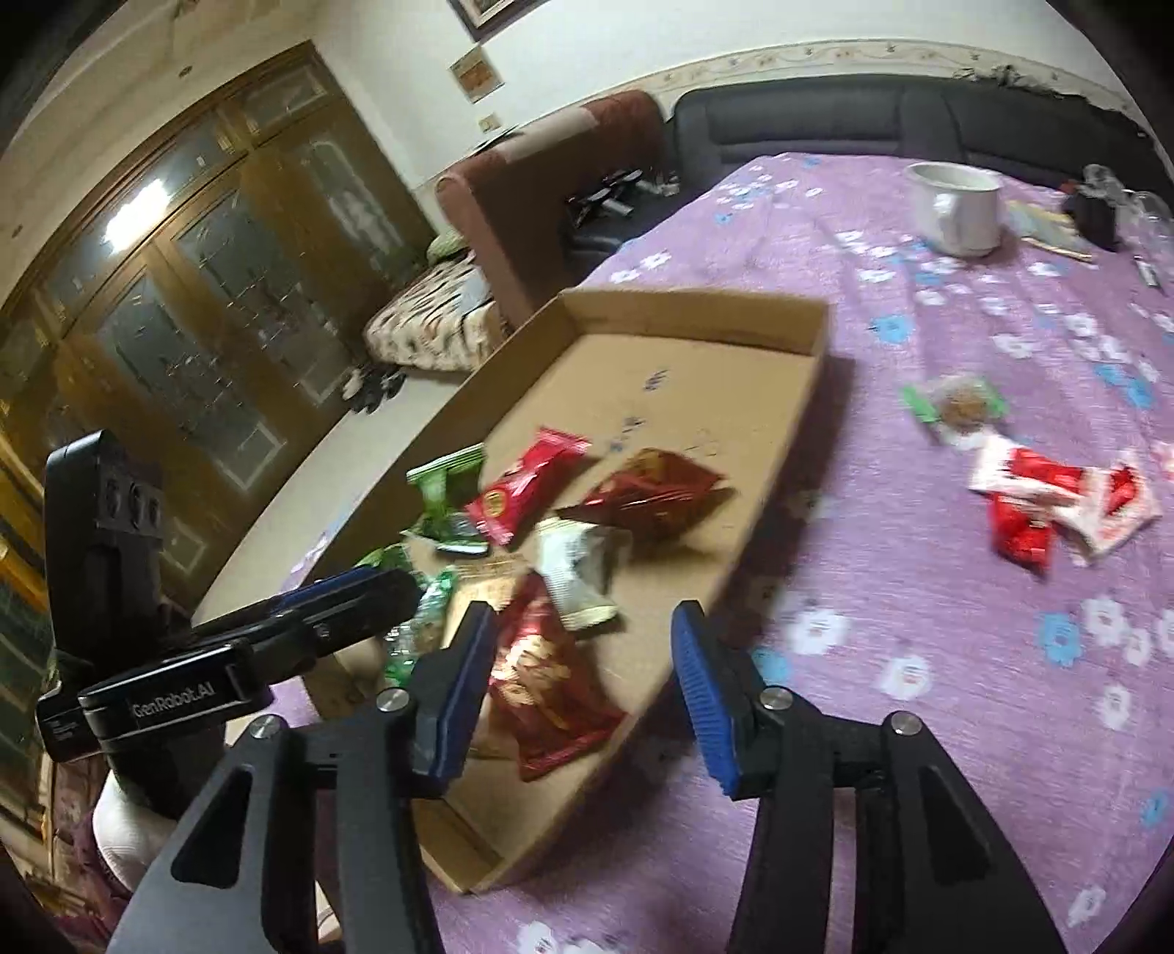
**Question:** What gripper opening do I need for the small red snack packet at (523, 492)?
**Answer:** 2.6 centimetres

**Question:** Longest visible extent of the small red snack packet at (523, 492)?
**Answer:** 6.9 centimetres

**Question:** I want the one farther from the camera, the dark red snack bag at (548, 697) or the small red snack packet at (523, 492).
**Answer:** the small red snack packet

